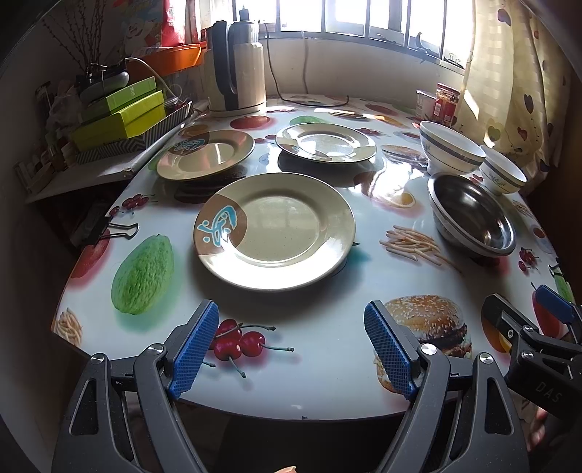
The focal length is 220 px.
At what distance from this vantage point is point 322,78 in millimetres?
574

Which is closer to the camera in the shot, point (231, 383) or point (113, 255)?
point (231, 383)

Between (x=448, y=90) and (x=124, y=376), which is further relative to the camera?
(x=448, y=90)

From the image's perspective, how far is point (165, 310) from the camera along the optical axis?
0.157 m

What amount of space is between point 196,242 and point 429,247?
0.222m

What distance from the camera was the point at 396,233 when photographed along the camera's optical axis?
0.678 ft

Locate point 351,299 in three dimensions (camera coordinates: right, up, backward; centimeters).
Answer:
(4.7, -4.3, -16.3)

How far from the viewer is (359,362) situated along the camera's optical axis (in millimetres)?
132

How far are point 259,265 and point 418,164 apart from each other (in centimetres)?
30.1

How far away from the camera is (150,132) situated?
1.192ft

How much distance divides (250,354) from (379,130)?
45.1 centimetres

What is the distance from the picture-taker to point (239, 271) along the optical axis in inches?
6.68

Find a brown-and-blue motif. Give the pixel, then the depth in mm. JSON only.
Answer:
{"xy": [219, 225], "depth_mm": 205}

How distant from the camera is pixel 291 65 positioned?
0.547 meters

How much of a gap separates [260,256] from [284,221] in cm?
4.6

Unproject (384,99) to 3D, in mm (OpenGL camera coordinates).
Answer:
(321, 491, -592)

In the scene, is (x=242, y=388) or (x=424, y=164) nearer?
(x=242, y=388)

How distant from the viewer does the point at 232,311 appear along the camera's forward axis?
0.521 ft
